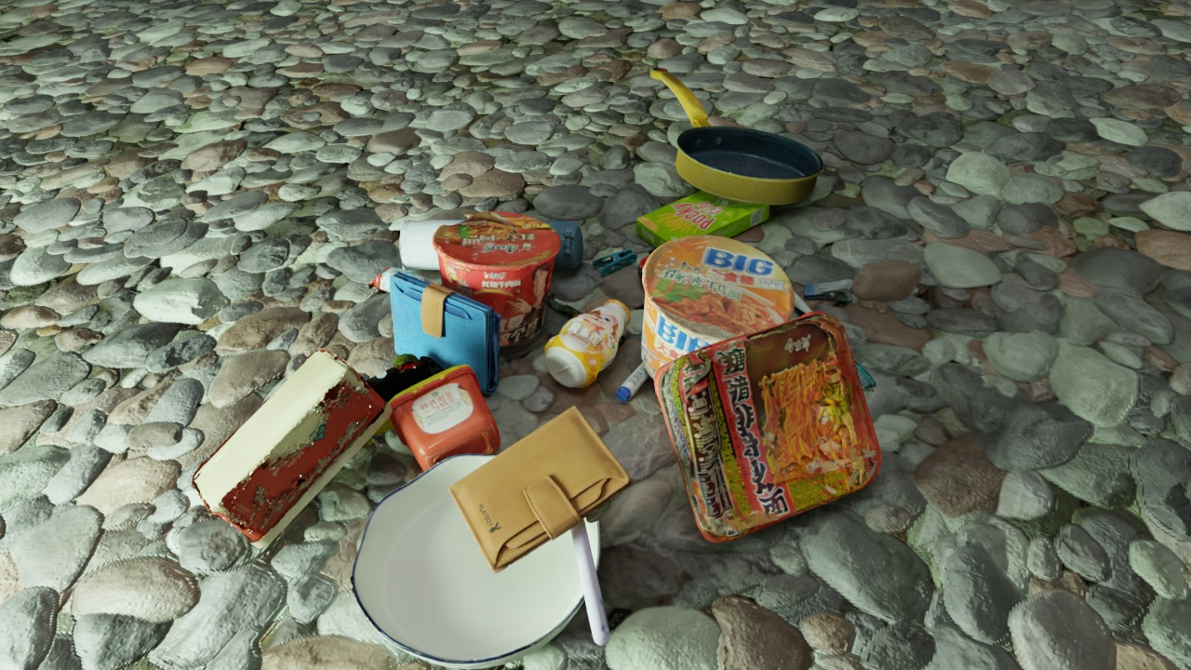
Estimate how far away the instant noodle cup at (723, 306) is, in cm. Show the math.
Edges: (643, 305), (796, 305)
True span ≈ 15.4 cm
Apparent span = 796 - 643 = 153 px
Focal length ≈ 850 px
Depth = focal length * true span / apparent span = 850 * 15.4 / 153 = 85.6 cm
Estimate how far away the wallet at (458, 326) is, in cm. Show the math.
Edges: (395, 272), (492, 393)
True span ≈ 16.3 cm
Apparent span = sqrt((492 - 395)^2 + (393 - 272)^2) = 155 px
Depth = focal length * true span / apparent span = 850 * 16.3 / 155 = 89.4 cm
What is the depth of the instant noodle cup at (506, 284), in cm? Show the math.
Edges: (501, 212), (501, 347)
True span ≈ 14.9 cm
Apparent span = 347 - 212 = 135 px
Depth = focal length * true span / apparent span = 850 * 14.9 / 135 = 93.8 cm
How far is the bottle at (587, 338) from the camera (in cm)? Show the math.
Edges: (625, 304), (554, 379)
True span ≈ 10.9 cm
Apparent span = sqrt((625 - 554)^2 + (379 - 304)^2) = 103 px
Depth = focal length * true span / apparent span = 850 * 10.9 / 103 = 90.0 cm
